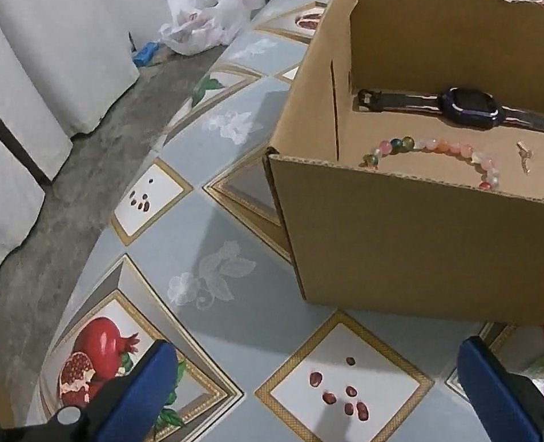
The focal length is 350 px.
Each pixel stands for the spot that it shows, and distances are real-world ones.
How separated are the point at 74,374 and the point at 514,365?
0.903ft

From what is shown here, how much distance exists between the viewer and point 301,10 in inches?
17.72

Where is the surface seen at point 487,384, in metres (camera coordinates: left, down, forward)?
(-0.059, 0.045, 0.076)

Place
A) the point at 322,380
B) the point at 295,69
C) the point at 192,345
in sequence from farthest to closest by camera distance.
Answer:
the point at 295,69 > the point at 192,345 > the point at 322,380

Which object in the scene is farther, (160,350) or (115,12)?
(115,12)

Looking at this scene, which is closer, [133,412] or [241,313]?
[133,412]

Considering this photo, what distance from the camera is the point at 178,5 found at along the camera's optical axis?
1422 mm

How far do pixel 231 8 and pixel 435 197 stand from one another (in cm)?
166.9

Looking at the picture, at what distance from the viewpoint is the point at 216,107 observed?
32.4 cm

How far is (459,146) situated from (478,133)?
36mm

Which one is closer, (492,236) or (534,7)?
(492,236)

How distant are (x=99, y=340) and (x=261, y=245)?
0.128 metres

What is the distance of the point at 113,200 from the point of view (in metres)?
0.993

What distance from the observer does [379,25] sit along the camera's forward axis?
245 millimetres

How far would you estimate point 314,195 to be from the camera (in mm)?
111

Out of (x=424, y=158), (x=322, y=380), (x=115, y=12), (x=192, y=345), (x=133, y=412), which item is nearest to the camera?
(x=133, y=412)

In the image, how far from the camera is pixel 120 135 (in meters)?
1.190

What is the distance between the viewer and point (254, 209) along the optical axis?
24.2cm

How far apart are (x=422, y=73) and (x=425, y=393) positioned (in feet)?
0.829

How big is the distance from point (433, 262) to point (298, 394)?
0.327ft

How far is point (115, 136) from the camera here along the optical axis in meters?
1.196

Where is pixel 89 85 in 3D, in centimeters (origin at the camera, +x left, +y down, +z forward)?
(72.8, -53.4, 117.7)

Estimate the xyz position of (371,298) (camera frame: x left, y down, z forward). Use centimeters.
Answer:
(-5.0, 3.9, 16.7)
